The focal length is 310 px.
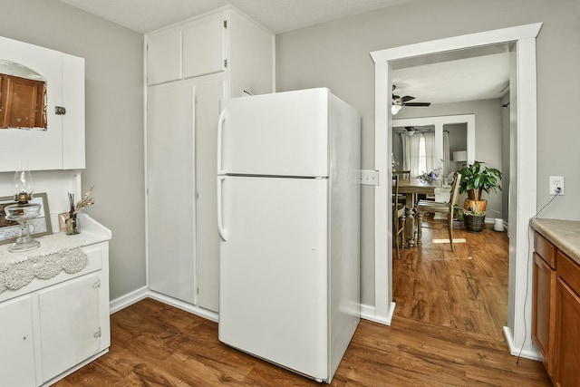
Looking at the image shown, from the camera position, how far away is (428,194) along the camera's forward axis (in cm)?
433

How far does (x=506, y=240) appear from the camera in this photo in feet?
16.0

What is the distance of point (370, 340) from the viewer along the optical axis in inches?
87.2

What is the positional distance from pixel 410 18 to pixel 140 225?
9.16 ft

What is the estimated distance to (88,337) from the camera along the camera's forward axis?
1931 mm

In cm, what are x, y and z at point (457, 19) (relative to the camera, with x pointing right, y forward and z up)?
(113, 210, 117)

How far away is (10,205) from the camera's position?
1.86 m

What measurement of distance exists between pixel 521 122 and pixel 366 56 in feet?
3.76

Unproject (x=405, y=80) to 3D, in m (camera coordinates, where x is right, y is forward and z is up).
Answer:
(1.71, 4.61, 1.68)

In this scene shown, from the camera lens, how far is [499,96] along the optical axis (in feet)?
19.0

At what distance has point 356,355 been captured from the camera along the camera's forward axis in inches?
80.4

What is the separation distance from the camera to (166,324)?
8.01 feet

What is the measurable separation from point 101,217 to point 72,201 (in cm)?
43

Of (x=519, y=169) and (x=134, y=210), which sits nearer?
(x=519, y=169)

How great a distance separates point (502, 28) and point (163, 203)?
2.83 metres

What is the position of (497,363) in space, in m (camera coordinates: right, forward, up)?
(1.29, 1.94, -1.06)

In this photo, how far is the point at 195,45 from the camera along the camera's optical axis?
2471mm

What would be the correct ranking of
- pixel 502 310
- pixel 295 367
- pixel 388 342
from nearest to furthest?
pixel 295 367
pixel 388 342
pixel 502 310

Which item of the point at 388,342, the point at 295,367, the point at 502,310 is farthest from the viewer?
the point at 502,310

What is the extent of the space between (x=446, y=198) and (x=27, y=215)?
711 cm

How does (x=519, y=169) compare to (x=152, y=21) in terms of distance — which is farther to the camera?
(x=152, y=21)

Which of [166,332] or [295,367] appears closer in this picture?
[295,367]

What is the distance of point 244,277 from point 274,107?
1.06m
